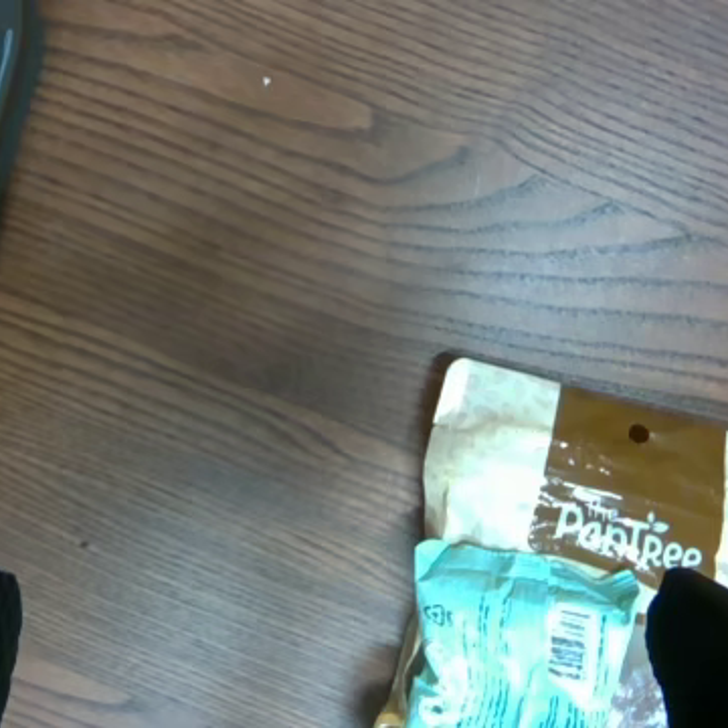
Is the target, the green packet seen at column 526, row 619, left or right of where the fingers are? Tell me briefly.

Confirmed: right.

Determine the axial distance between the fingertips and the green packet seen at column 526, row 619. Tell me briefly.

0.101 m from the fingertips.

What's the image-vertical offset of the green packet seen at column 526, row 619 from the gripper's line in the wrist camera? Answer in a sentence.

Moving 0.114 m down aligns it.

